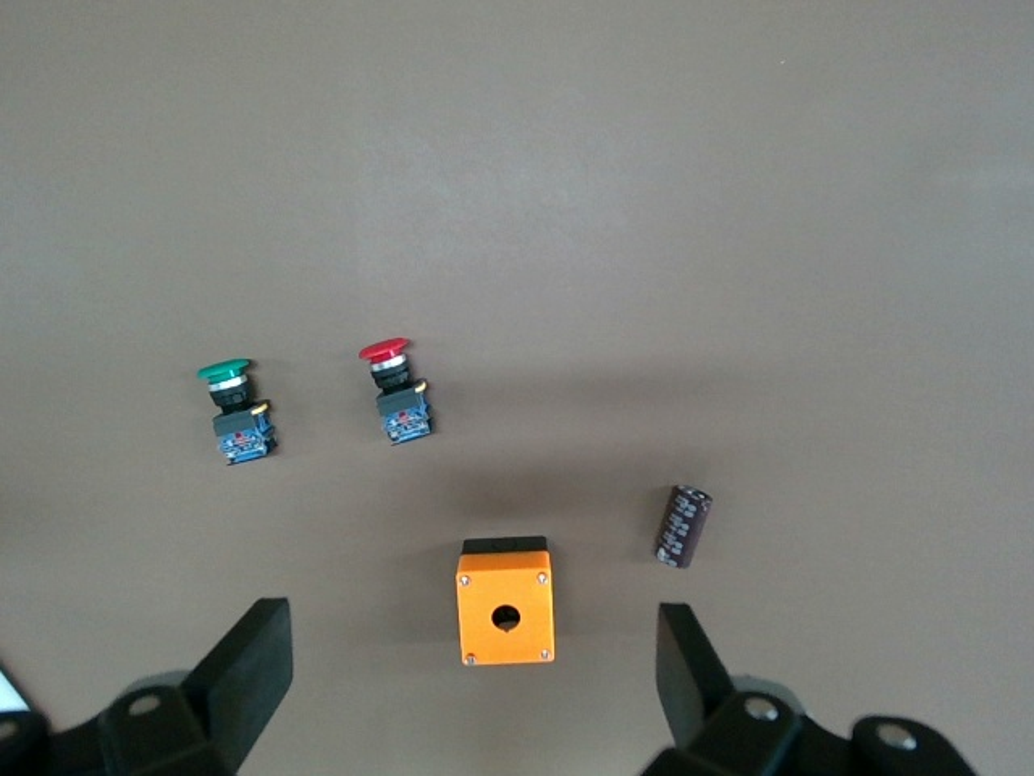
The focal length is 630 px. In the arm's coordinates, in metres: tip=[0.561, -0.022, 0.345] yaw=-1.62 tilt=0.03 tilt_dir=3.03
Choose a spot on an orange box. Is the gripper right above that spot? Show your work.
Orange box: at (504, 574)
Where the gripper would land: (504, 402)
Offset right in the picture ~ 0.000 m
Offset up in the picture ~ -0.123 m
Picture right, in the arm's axes = (cos(yaw), sin(yaw)) = (cos(-1.62), sin(-1.62)) = (-0.049, -0.999)
Picture up, in the arm's axes = (-sin(yaw), cos(yaw)) = (0.999, -0.049)
Move = offset right * picture right + offset up * picture up = 0.000 * (-0.049, -0.999) + (-0.123) * (0.999, -0.049) = (-0.123, 0.006) m
Goal = tip + move = (0.561, -0.022) + (-0.123, 0.006) = (0.438, -0.016) m
Distance to move = sqrt((-0.123)**2 + 0.006**2) = 0.123 m
Lined up (within 0.02 m)? 0.123 >= 0.02, so no
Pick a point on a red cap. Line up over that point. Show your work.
Red cap: at (390, 348)
Where the gripper would land: (504, 402)
Offset right in the picture ~ -0.085 m
Offset up in the picture ~ 0.048 m
Picture right, in the arm's axes = (cos(yaw), sin(yaw)) = (cos(-1.62), sin(-1.62)) = (-0.049, -0.999)
Picture up, in the arm's axes = (-sin(yaw), cos(yaw)) = (0.999, -0.049)
Move = offset right * picture right + offset up * picture up = -0.085 * (-0.049, -0.999) + 0.048 * (0.999, -0.049) = (0.052, 0.083) m
Goal = tip + move = (0.561, -0.022) + (0.052, 0.083) = (0.613, 0.061) m
Distance to move = sqrt(0.052**2 + 0.083**2) = 0.098 m
Already lined up (within 0.02 m)? 0.098 >= 0.02, so no
